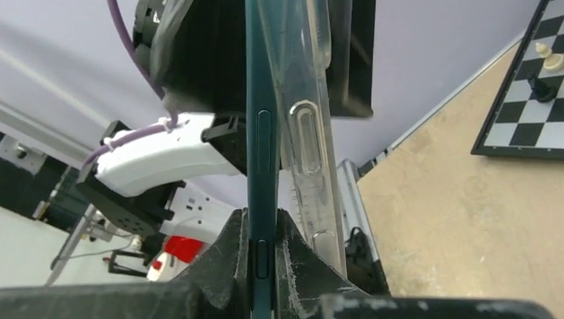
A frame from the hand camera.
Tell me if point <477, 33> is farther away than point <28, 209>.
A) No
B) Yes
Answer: A
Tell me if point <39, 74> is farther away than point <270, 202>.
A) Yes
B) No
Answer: A
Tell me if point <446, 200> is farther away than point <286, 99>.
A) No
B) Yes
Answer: B
